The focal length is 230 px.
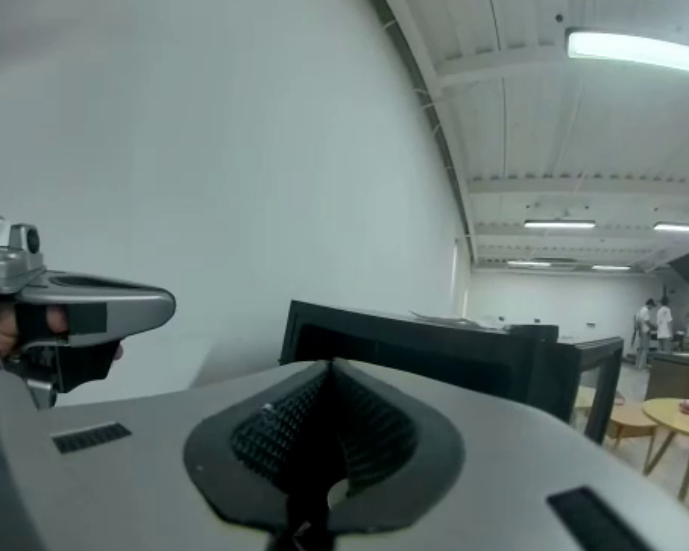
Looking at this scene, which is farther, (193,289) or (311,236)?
(311,236)

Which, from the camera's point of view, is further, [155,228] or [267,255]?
[267,255]

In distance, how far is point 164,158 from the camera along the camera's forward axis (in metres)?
0.30

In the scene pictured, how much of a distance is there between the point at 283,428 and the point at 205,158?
0.48 m

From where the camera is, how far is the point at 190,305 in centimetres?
39.8

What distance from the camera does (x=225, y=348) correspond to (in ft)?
1.54

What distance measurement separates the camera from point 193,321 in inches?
15.97

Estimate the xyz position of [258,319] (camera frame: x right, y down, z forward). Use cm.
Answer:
(-20.8, 11.1, 54.1)

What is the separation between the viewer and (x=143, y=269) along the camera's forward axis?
31.4 cm

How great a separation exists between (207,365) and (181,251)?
0.25 m

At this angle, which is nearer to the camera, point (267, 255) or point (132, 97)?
point (132, 97)

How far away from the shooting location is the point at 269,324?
570 mm

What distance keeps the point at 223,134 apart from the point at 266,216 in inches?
8.43

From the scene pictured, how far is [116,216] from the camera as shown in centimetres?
25.8

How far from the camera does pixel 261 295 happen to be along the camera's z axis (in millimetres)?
541

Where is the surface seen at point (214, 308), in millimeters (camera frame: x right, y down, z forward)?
(-271, 77, 444)

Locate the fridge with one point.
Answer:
[449, 351]

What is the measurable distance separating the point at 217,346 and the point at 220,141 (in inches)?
17.37
